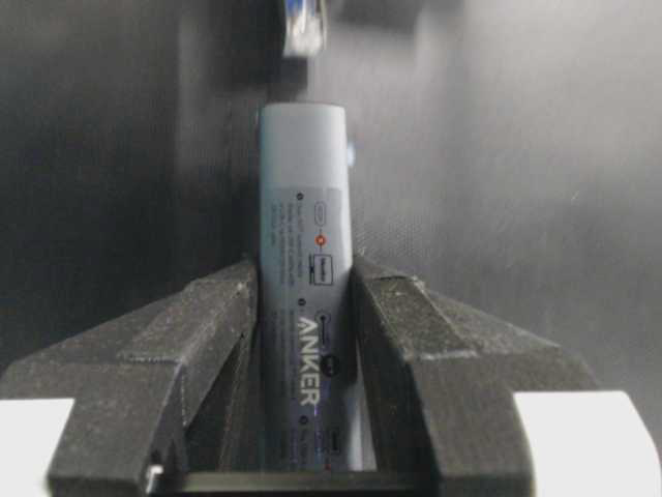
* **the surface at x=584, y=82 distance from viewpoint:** 19.5 cm.
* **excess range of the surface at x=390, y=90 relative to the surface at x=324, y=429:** 4.5 cm.
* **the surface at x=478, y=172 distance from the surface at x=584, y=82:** 4.5 cm.
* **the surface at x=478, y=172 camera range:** 18.6 cm.
